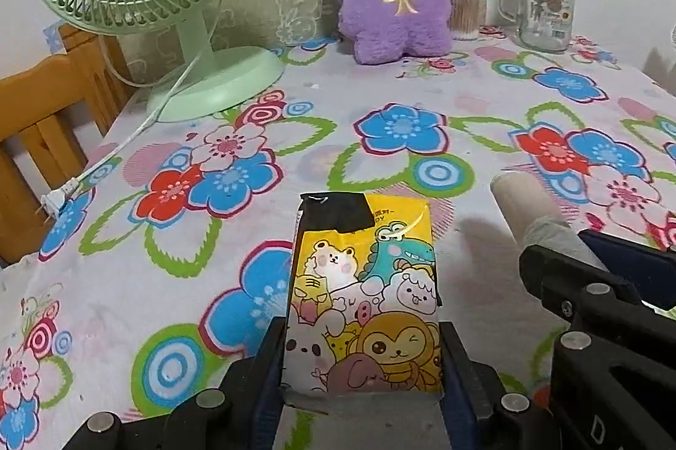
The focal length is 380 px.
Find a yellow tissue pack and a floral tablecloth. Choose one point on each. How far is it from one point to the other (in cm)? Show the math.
Yellow tissue pack: pixel (366, 305), depth ≈ 11.0 cm
Floral tablecloth: pixel (207, 268), depth ≈ 21.2 cm
Offset across the image ≈ 9.2 cm
Depth offset = 21.2 − 11.0 = 10.2 cm
Total distance = √(offset across the image² + depth offset²) = √(9.2² + 10.2²) = 13.7 cm
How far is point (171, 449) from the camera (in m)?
0.058
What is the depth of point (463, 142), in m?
0.279
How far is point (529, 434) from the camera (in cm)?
6.3
